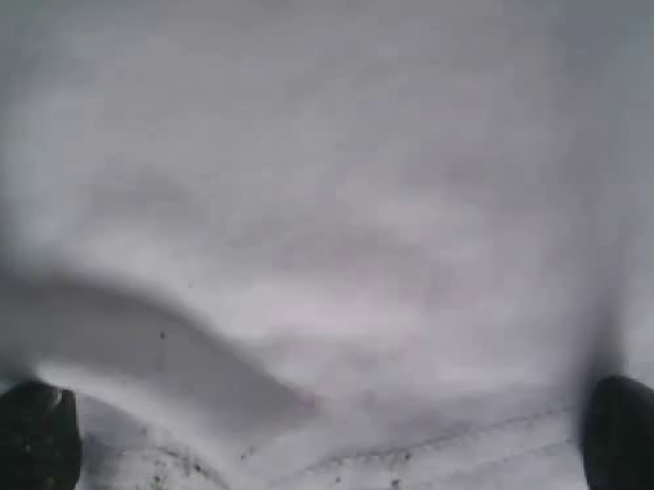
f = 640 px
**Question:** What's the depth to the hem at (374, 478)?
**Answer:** About 12.6 centimetres.

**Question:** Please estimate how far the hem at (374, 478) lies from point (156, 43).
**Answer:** About 8.9 centimetres.

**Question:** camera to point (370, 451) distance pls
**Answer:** About 12.6 centimetres.

